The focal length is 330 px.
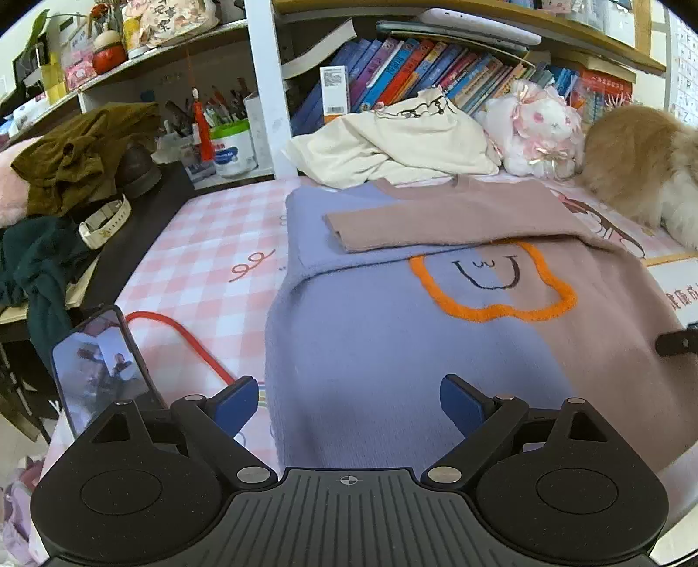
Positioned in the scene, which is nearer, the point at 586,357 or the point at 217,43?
the point at 586,357

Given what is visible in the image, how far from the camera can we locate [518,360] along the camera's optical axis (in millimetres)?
204

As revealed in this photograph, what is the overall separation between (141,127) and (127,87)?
0.337 meters

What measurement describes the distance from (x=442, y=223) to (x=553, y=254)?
12.7 cm

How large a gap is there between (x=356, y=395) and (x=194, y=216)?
40.4 cm

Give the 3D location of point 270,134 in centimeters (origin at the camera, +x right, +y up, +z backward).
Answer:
(-13.2, 27.3, -47.7)

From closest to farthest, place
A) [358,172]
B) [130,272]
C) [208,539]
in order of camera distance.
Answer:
[208,539]
[130,272]
[358,172]

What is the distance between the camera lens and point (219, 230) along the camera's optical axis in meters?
0.410

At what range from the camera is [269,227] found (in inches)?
15.64

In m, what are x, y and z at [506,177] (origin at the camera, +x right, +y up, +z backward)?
(0.266, 0.211, -0.483)

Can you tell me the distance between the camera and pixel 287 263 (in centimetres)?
31.2

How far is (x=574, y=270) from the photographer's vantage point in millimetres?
273

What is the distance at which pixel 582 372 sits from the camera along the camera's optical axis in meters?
0.187

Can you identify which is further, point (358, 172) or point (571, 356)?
point (358, 172)

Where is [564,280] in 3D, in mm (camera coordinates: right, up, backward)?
(204, 20, -263)

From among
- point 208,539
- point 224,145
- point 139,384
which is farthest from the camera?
point 224,145

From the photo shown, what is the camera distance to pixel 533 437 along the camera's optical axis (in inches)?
3.18

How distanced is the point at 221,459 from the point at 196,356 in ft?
0.675

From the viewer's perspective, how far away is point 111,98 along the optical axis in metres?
0.491

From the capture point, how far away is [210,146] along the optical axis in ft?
1.636

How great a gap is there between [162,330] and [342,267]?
18.1 centimetres

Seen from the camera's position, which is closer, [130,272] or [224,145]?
[130,272]

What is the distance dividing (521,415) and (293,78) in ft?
2.079
